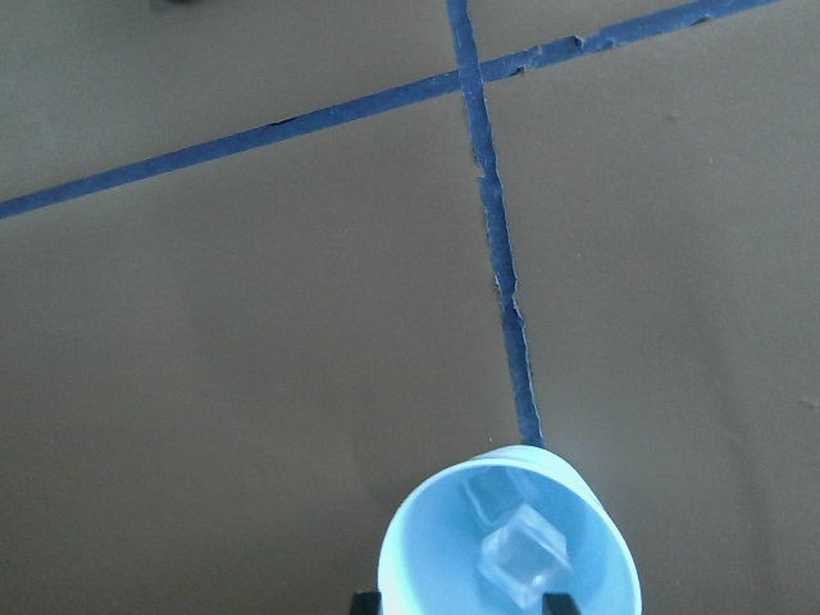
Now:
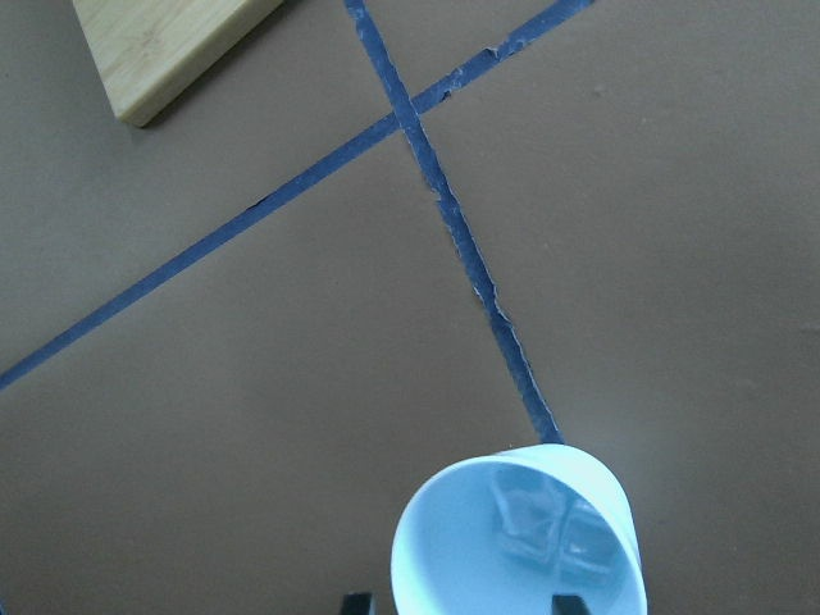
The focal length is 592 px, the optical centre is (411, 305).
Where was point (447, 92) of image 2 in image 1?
[521, 69]
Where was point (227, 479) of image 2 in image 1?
[177, 402]
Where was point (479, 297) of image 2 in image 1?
[498, 288]
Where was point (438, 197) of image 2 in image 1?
[482, 175]
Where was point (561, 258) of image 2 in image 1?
[591, 271]
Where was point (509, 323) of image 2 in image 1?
[521, 321]
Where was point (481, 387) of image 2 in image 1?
[475, 376]
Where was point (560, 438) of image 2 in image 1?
[542, 444]
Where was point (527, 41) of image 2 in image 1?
[617, 42]
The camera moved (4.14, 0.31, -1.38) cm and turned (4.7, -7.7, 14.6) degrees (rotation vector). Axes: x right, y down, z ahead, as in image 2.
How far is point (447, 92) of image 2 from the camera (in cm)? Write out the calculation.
Same point in image 1: (521, 69)
Lens distortion: small
Without the rotation = (521, 69) rotated by (-4.7, 7.7, -14.6) degrees = (543, 88)
Disparity in x = 543 - 447 = 96 px
Pixels from centre = 543 - 411 = 132 px
Depth = (focal length * move right - pixels from centre * move ahead) / disparity = (592 * 4.14 - 132 * (-1.38)) / 96 = (2450.88 - (-182.16)) / 96 = 2633.04 / 96 = 27.4 cm
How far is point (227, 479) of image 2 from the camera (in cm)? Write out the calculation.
Same point in image 1: (177, 402)
Lens distortion: small
Without the rotation = (177, 402) rotated by (-4.7, 7.7, -14.6) degrees = (297, 493)
Disparity in x = 297 - 227 = 70 px
Pixels from centre = 297 - 411 = -114 px
Depth = (focal length * move right - pixels from centre * move ahead) / disparity = (592 * 4.14 - (-114) * (-1.38)) / 70 = (2450.88 - 157.32) / 70 = 2293.56 / 70 = 32.8 cm
